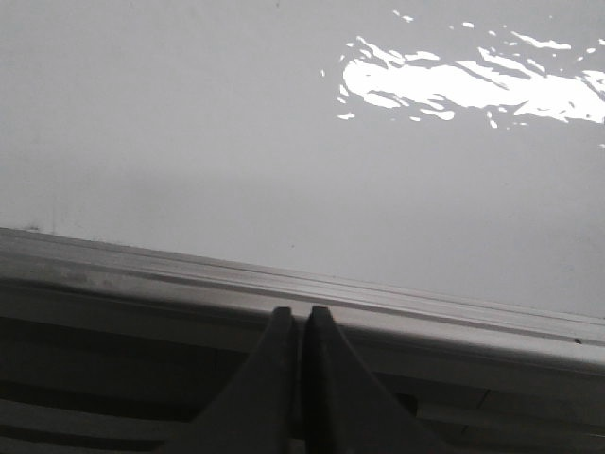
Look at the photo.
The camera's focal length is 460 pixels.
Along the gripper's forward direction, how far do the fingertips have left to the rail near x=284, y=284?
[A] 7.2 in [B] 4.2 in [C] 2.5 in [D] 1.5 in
C
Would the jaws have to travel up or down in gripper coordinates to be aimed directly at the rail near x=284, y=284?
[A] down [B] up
A
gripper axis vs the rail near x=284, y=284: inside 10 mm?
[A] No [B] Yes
A
